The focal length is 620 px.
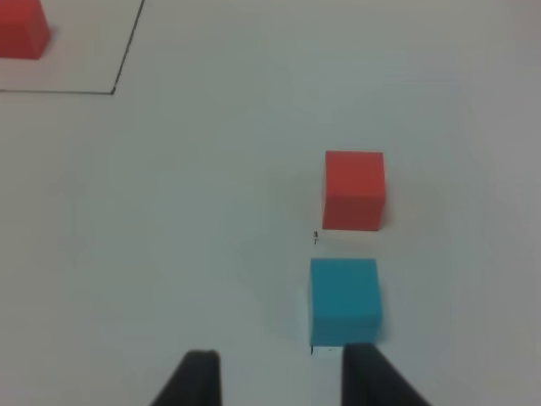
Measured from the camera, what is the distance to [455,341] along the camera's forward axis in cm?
38.8

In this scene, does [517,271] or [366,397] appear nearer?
[366,397]

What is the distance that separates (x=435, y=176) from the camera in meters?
0.477

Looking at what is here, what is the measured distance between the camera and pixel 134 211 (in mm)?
452

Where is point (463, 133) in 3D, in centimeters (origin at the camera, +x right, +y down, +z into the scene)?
(15.5, -5.6, 50.7)

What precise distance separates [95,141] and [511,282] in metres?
0.326

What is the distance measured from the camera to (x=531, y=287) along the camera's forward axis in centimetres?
41.3

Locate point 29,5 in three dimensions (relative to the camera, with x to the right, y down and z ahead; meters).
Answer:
(-0.210, -0.171, 0.547)

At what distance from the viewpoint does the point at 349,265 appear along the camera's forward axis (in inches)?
14.85

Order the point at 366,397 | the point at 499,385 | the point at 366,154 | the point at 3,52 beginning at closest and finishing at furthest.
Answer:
the point at 366,397
the point at 499,385
the point at 366,154
the point at 3,52

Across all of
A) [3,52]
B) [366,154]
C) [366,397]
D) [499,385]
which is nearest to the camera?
[366,397]

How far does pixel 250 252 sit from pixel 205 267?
3.3cm

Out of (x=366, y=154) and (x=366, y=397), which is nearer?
(x=366, y=397)

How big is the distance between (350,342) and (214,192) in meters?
0.155

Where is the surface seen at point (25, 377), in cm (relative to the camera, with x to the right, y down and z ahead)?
(-14.6, 10.4, 36.8)

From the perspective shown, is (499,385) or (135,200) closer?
(499,385)

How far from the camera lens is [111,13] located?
61.1 centimetres

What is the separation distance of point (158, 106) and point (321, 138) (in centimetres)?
14.1

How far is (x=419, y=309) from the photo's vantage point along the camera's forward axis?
15.82 inches

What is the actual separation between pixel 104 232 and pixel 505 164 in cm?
30.5

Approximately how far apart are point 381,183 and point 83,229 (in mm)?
211

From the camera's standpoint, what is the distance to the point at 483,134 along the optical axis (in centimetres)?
50.7

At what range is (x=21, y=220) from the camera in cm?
44.5
